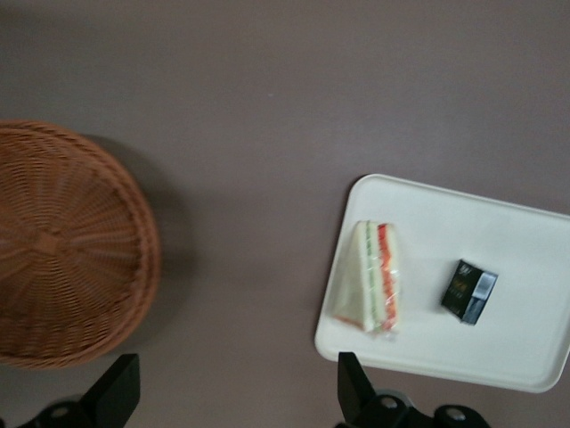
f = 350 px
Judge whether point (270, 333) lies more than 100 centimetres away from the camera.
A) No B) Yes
A
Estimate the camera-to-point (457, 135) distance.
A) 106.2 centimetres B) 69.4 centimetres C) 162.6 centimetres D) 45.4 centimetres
D
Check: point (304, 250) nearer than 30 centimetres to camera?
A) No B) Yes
A
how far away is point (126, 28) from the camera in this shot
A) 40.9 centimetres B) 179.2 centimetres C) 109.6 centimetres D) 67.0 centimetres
A
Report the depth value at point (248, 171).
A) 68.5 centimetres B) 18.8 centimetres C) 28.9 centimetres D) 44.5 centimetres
D
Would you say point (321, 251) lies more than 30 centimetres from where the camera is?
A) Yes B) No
A
